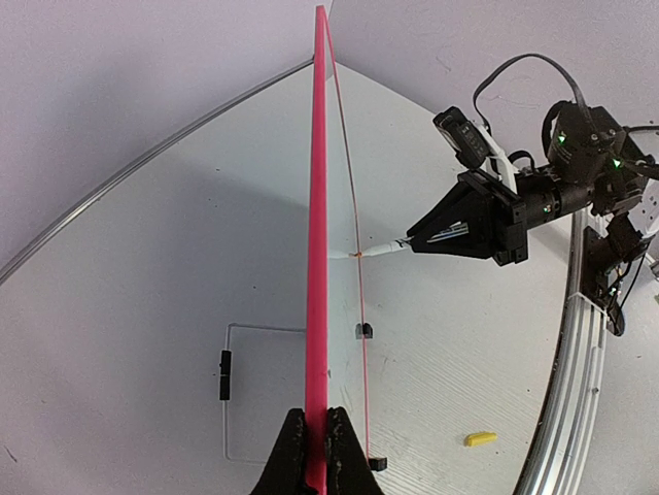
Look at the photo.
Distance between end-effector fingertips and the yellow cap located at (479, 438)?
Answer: 37.7 cm
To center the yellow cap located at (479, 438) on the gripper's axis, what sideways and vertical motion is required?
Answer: 19.4 cm right, 28.4 cm down
